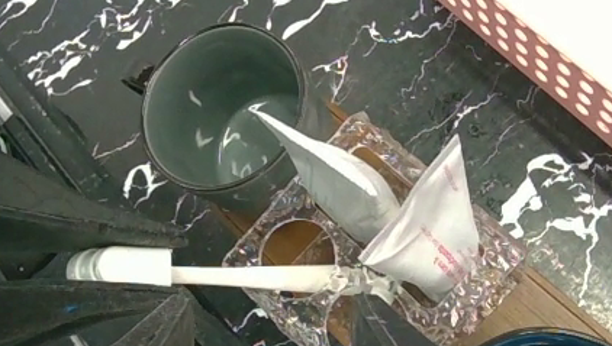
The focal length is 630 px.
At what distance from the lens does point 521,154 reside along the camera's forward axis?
37.8 centimetres

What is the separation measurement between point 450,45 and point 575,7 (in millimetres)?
75

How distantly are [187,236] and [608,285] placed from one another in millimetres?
260

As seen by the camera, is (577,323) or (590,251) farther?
(590,251)

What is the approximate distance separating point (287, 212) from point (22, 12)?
37.3cm

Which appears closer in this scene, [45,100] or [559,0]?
[559,0]

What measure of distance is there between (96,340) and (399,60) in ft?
0.92

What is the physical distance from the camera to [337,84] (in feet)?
1.40

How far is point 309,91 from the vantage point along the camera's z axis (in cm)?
30.7

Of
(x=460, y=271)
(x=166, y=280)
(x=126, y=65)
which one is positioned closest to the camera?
(x=166, y=280)

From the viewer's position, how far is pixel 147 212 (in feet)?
1.46

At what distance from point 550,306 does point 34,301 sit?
25.9 cm

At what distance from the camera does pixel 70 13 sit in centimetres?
52.1

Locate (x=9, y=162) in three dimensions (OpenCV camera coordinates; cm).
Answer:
(-7.7, -0.3, 16.1)

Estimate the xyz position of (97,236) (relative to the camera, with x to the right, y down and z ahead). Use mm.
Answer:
(-62, 19, 184)

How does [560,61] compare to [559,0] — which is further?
[559,0]

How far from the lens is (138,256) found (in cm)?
19.7

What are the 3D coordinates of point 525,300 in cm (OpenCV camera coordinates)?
(11.4, 6.7, 32.8)

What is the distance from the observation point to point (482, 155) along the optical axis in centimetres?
38.5

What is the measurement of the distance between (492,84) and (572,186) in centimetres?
7.9

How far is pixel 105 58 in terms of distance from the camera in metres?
0.49

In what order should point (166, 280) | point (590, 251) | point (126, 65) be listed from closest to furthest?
1. point (166, 280)
2. point (590, 251)
3. point (126, 65)

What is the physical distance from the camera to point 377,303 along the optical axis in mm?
133
